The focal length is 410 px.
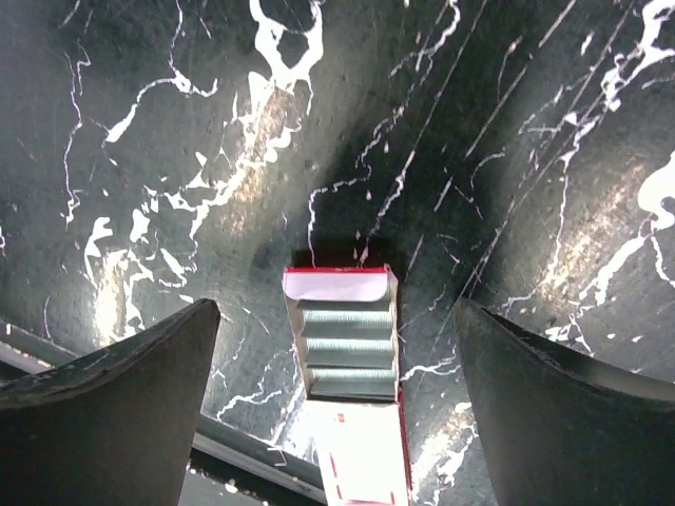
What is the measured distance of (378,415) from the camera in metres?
0.169

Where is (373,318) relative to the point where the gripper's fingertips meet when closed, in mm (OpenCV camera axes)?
(14, 4, 5)

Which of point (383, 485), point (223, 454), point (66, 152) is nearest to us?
point (66, 152)

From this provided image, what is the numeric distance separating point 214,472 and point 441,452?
0.413 feet

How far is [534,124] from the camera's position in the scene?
0.402ft

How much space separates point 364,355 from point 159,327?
80 mm

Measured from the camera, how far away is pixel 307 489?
0.225m

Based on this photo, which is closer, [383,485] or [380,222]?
[380,222]

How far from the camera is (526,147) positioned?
0.126 m

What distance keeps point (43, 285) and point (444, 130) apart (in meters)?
0.189

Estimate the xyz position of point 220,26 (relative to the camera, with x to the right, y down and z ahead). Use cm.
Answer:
(-3.8, -7.2, 12.8)

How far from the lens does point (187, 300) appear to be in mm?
177

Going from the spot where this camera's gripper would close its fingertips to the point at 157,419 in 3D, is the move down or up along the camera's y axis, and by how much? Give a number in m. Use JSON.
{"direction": "down", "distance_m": 0.020}

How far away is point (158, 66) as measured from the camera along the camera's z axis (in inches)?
5.41

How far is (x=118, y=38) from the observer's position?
13.6cm

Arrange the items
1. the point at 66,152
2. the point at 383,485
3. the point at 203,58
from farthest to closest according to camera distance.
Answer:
the point at 383,485, the point at 66,152, the point at 203,58

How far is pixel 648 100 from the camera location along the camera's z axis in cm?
11.4

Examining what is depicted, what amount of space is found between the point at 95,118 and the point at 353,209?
0.101 meters

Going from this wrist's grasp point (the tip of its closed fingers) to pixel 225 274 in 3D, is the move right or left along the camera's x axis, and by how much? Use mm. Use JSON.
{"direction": "left", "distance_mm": 45}

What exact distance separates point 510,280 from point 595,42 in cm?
7.5

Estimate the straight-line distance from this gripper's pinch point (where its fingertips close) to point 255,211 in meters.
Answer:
0.047

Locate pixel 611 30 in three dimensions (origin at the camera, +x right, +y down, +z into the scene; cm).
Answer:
(7.2, -6.1, 11.0)

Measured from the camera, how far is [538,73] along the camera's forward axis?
11.7 centimetres

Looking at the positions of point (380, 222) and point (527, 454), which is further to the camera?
point (380, 222)

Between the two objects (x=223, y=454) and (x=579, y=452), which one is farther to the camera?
(x=223, y=454)

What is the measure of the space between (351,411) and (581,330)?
0.093m

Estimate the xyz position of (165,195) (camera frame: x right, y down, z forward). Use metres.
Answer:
(-0.068, -0.024, 0.157)
